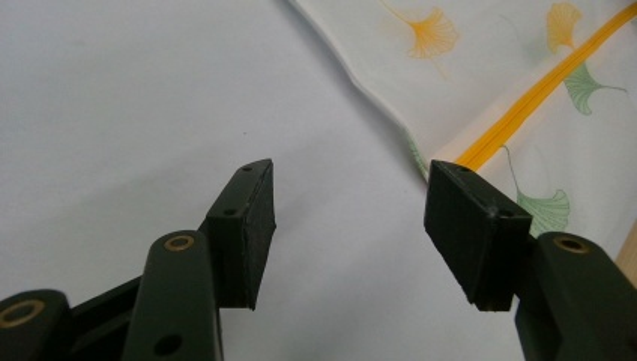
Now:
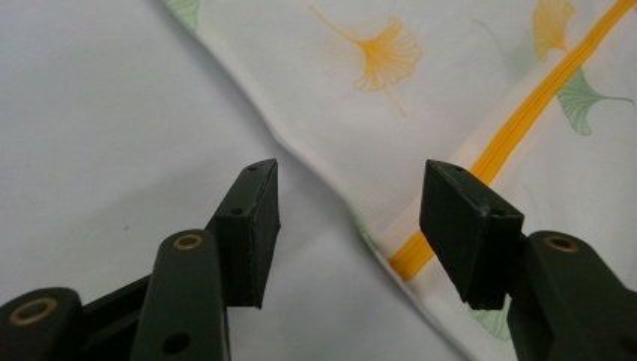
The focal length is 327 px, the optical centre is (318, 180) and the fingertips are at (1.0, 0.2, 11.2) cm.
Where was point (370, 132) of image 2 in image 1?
[420, 88]
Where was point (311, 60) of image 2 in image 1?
[375, 30]
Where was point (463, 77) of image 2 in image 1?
[490, 58]
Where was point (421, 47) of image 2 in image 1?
[457, 32]
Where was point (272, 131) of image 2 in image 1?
[350, 76]
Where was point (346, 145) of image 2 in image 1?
[403, 94]
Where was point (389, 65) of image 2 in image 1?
[433, 42]
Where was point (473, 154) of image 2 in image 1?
[497, 114]
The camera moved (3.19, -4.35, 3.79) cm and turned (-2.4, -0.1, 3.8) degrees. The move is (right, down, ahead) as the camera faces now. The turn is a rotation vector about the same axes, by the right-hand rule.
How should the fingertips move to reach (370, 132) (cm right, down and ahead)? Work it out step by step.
Match in image 1: (420, 88)
Lens distortion: small
Without the rotation = (420, 88) rotated by (2.4, 0.1, -3.8) degrees = (415, 66)
Shift in y = 66 - 132 = -66 px
Pixels from centre = 66 - 180 = -114 px
Depth = (focal length * move down - pixels from centre * move ahead) / shift = (327 * (-4.35) - (-114) * 3.79) / (-66) = (-1422.45 - (-432.06)) / (-66) = -990.39 / (-66) = 15.0 cm
Right of the camera = (x - centre x) * depth / focal length = (370 - 318) * 15.0 / 327 = 2.4 cm
Down from the camera = (y - centre y) * depth / focal length = (132 - 180) * 15.0 / 327 = -2.2 cm
Offset = (right, down, depth) - fingertips = (2.4, -2.2, 15.0) - (1.0, 0.2, 11.2) = (1.4, -2.4, 3.8) cm
Between the fingers? no
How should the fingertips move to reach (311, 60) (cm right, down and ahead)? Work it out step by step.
Match in image 1: (375, 30)
Lens distortion: small
Without the rotation = (375, 30) rotated by (2.4, 0.1, -3.8) degrees = (366, 9)
Shift in x = 366 - 311 = 55 px
Pixels from centre = 366 - 318 = 48 px
Depth = (focal length * move right - pixels from centre * move ahead) / shift = (327 * 3.19 - 48 * 3.79) / 55 = (1043.13 - 181.92) / 55 = 861.21 / 55 = 15.7 cm
Right of the camera = (x - centre x) * depth / focal length = (311 - 318) * 15.7 / 327 = -0.3 cm
Down from the camera = (y - centre y) * depth / focal length = (60 - 180) * 15.7 / 327 = -5.8 cm
Offset = (right, down, depth) - fingertips = (-0.3, -5.8, 15.7) - (1.0, 0.2, 11.2) = (-1.3, -6.0, 4.5) cm
Between the fingers? no
